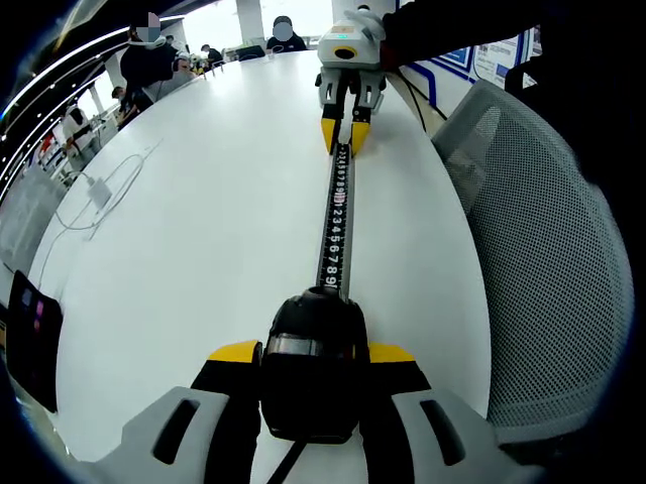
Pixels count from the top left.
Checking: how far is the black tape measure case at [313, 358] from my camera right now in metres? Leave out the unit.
0.077
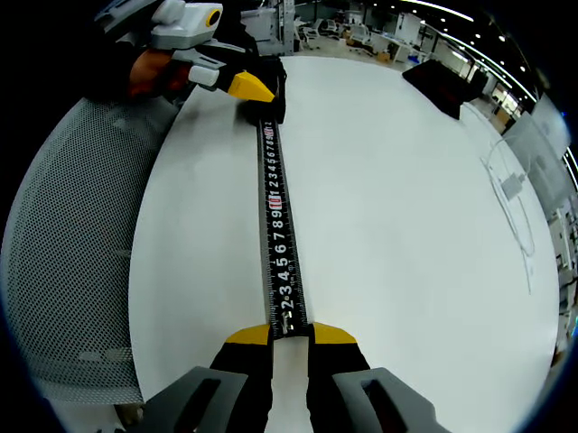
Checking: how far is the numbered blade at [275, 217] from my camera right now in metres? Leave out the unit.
0.146
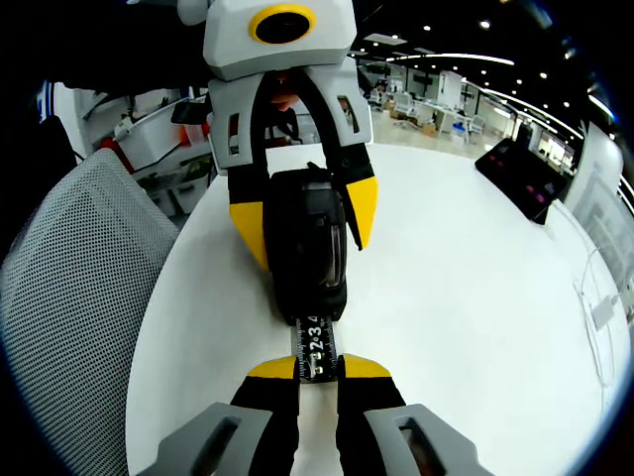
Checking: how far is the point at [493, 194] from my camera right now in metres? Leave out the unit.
0.295
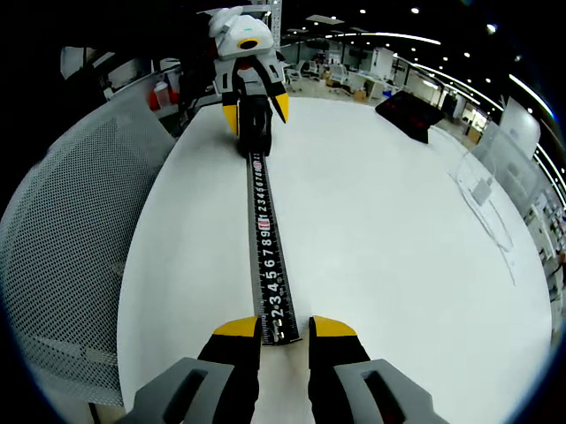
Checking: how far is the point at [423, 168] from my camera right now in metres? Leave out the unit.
0.256
